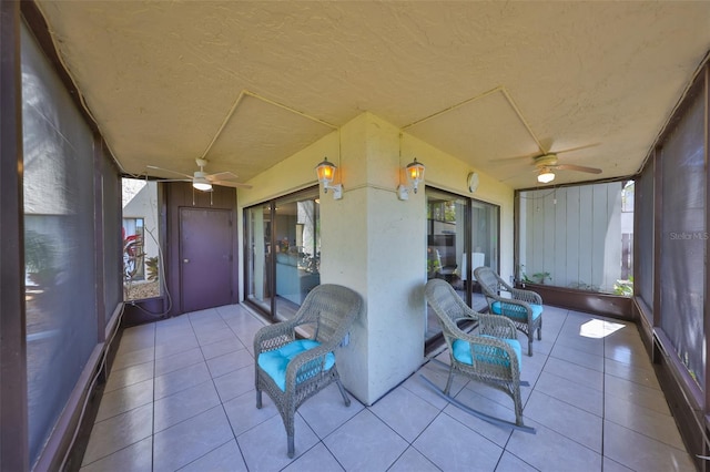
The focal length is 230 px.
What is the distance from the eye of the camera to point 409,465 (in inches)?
55.6

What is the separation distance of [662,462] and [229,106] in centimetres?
369

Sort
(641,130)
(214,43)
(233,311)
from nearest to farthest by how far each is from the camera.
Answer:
(214,43) → (641,130) → (233,311)

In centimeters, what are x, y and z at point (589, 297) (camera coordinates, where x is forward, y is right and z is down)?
(390, 393, 103)

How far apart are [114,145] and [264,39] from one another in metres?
2.43

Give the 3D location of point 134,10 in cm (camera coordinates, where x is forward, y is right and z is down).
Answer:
(101, -96, -98)

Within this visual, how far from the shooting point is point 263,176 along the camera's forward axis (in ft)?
11.5

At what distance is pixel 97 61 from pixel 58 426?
6.51ft

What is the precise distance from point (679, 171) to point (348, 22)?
2.77 meters

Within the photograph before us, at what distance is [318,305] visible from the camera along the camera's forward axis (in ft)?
7.02

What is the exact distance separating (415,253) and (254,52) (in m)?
1.96

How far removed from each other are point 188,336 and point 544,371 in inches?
168

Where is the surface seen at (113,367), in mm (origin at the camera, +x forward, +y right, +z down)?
(2459, -2549, 1389)

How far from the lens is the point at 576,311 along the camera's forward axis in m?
3.99

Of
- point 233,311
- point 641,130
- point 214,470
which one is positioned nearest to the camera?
point 214,470

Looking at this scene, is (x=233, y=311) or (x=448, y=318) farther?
(x=233, y=311)

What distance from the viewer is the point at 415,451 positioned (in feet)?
4.94

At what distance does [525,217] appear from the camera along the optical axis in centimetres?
473

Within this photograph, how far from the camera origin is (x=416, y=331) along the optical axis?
2326mm

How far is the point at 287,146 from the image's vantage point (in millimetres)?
2555

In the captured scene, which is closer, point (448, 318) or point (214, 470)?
point (214, 470)

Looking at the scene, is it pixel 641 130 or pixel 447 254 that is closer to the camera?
pixel 641 130

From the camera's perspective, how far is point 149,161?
295 centimetres
